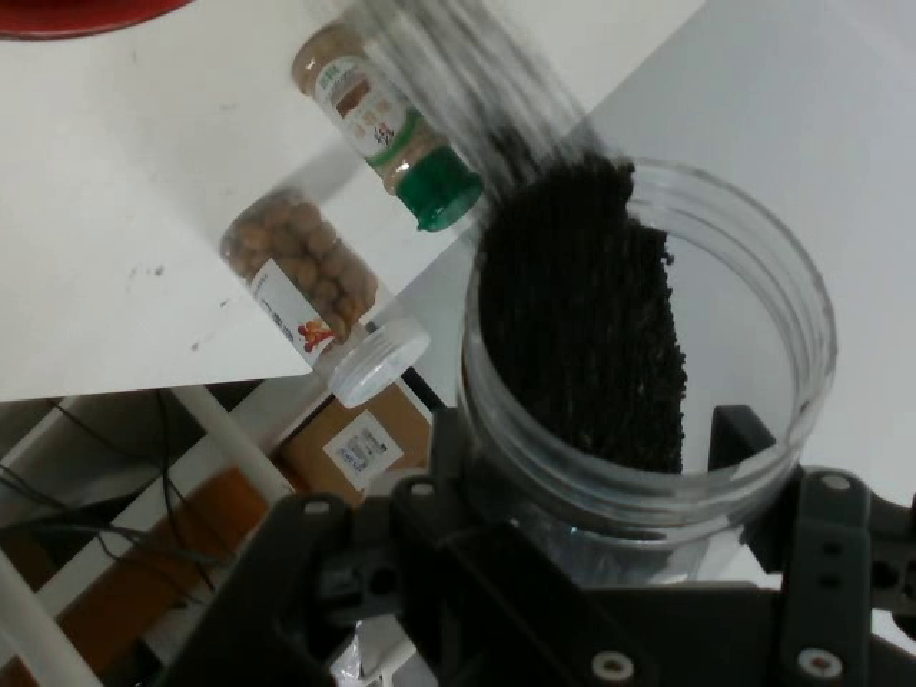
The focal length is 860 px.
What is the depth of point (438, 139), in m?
0.394
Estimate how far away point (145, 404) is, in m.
1.457
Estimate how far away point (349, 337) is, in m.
0.478
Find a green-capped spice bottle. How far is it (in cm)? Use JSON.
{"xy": [384, 120], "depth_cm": 39.1}
